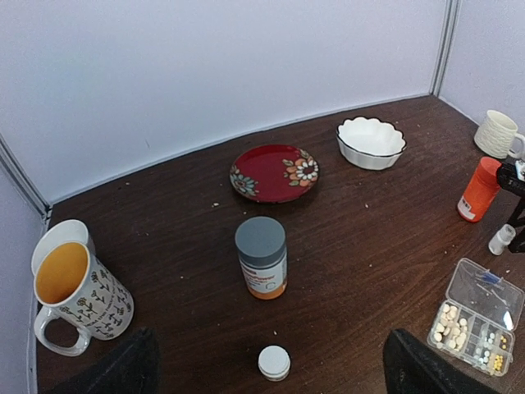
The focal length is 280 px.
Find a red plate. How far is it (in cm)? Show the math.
Location: (271, 172)
Opposite edges: (230, 173), (318, 173)
Apparent size = 318 − 230 = 88 px
True size ≈ 15.7 cm
Distance from the camera = focal length × true size ÷ apparent size = 280 × 15.7 ÷ 88 = 50.0 cm
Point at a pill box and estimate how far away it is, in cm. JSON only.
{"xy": [481, 299], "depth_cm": 30.1}
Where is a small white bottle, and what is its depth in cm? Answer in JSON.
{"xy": [504, 237], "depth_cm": 32.2}
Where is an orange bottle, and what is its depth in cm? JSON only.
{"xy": [480, 193], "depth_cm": 35.4}
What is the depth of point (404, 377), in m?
0.075
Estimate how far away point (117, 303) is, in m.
0.292
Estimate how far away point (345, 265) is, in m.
0.368
